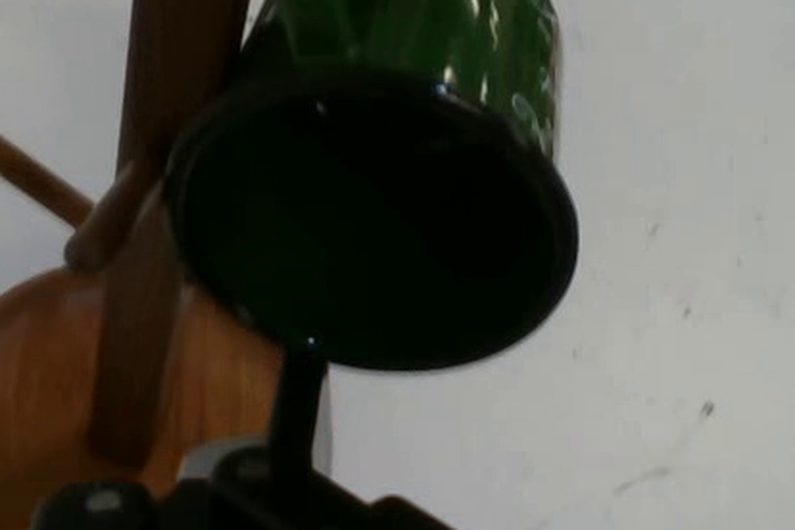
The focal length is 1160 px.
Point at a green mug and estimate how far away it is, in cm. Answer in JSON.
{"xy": [371, 202], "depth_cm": 29.4}
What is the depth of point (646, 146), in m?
0.62
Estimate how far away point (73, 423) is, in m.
0.45
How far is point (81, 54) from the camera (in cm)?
57.8
